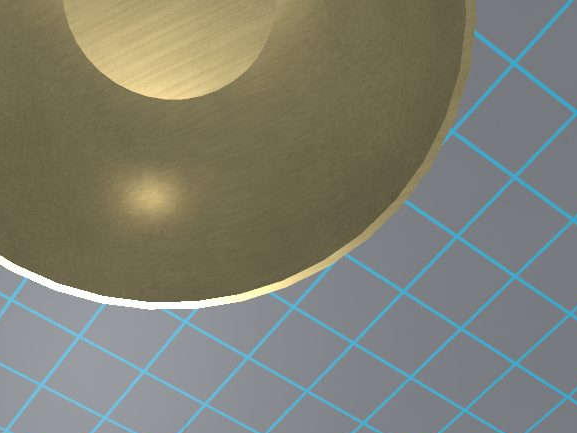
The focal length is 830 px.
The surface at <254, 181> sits 30.8 centimetres from the camera.
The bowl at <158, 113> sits 31.1 centimetres from the camera.
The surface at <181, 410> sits 38.8 centimetres from the camera.
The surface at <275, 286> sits 28.3 centimetres from the camera.
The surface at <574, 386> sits 39.4 centimetres from the camera.
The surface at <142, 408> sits 38.6 centimetres from the camera.
